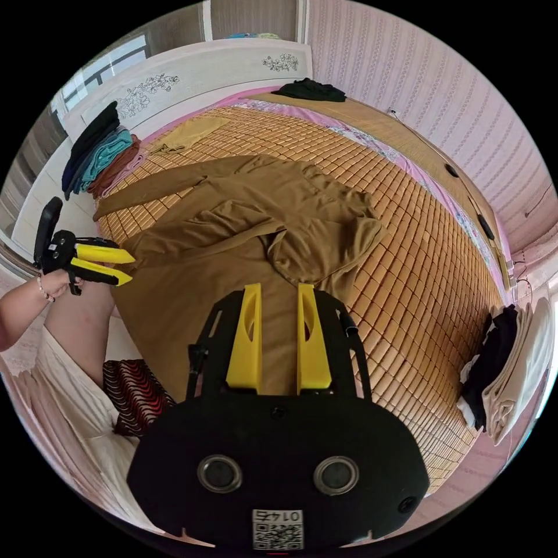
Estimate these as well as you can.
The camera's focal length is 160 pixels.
At which pixel can you see any shirt, and how far away, in millimeters? It may not be in the frame, in which case answer "unknown".
(244, 233), 252mm
Is distance camera to the surface at (189, 290) smaller than 100mm? Reply YES or NO.
NO
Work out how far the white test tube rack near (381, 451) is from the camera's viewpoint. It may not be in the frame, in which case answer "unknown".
unknown
